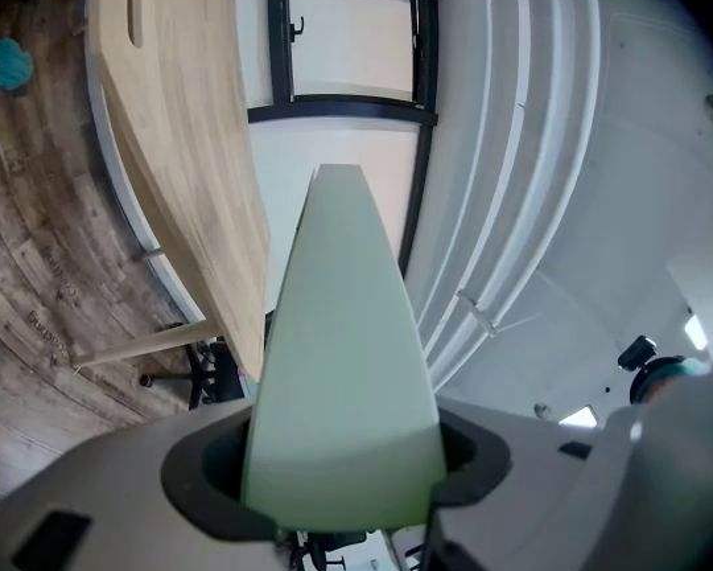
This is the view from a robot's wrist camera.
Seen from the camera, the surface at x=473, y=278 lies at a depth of 124.8 centimetres.
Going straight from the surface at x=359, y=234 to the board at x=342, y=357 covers 8.6 centimetres.
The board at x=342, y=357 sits 8.8 centimetres from the camera.
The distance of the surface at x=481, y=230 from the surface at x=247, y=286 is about 131.8 centimetres.
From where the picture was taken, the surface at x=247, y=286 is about 43.9 centimetres away.
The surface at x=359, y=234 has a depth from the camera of 13.9 centimetres.
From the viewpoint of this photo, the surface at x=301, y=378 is 7.8 centimetres away.
